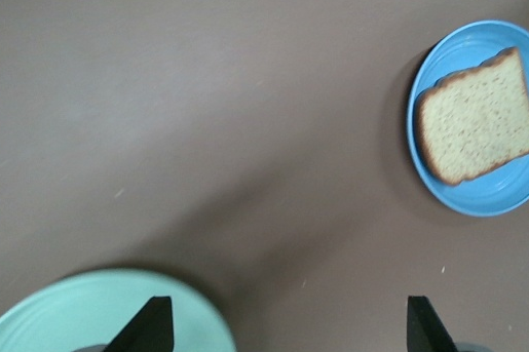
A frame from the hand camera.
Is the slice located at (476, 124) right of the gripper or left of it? Right, that's it.
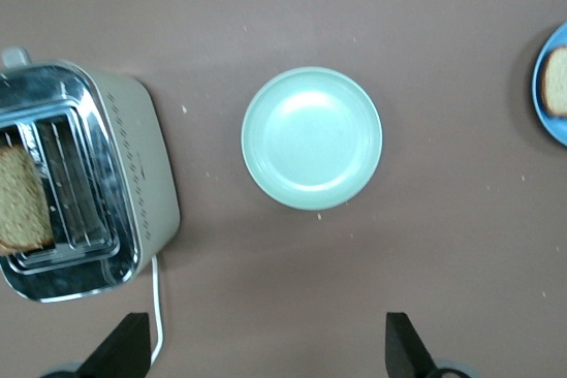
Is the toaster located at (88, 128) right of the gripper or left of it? Left, that's it.
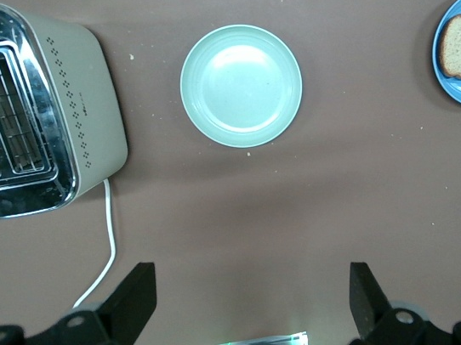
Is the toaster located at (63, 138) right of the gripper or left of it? Left, that's it.
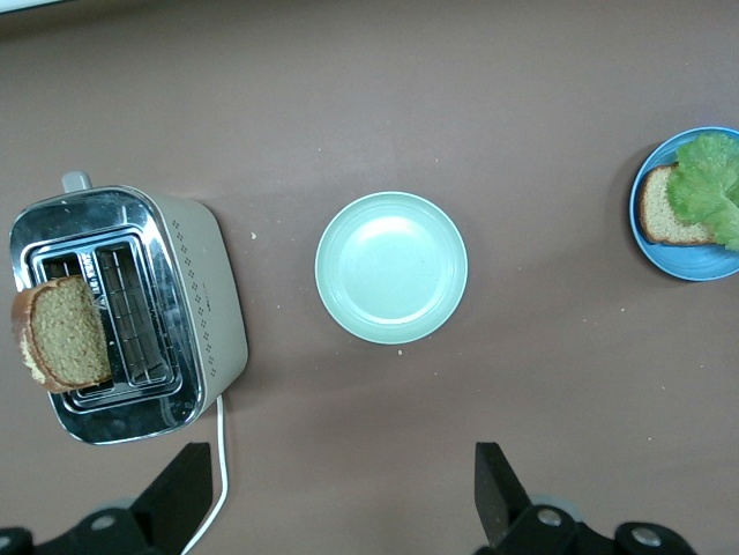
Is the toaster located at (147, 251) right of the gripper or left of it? Left, that's it.
